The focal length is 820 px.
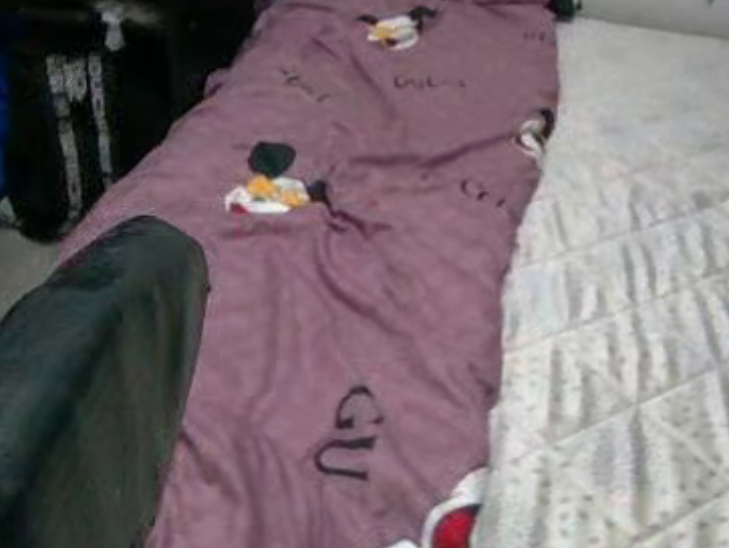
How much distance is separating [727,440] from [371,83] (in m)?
0.62

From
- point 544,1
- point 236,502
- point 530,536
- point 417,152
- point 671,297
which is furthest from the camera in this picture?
point 544,1

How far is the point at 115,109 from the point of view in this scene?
132.7 cm

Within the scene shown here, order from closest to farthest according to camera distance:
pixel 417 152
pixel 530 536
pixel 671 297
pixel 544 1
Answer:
1. pixel 530 536
2. pixel 671 297
3. pixel 417 152
4. pixel 544 1

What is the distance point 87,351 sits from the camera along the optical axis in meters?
0.07

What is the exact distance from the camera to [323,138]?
0.93m

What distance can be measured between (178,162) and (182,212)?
3.99 inches

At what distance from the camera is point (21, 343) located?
0.226 feet

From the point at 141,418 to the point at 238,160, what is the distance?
837 mm

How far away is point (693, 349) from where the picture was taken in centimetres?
71.6

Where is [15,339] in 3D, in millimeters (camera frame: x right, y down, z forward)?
(-29, 5, 69)

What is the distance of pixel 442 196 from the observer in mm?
840

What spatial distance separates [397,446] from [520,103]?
22.88 inches

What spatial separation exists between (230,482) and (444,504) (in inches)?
5.53

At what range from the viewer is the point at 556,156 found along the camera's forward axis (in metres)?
0.98

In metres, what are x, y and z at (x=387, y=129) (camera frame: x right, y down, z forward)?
(0.027, -0.168, 0.948)

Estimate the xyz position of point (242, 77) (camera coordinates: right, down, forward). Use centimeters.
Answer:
(-15.5, -25.2, 104.8)

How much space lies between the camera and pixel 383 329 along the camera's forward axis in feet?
2.22

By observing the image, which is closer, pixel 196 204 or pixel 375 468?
pixel 375 468

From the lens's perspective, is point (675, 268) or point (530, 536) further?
point (675, 268)

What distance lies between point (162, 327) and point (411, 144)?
84.8 cm

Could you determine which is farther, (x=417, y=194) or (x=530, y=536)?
(x=417, y=194)

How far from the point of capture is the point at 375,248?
762 millimetres
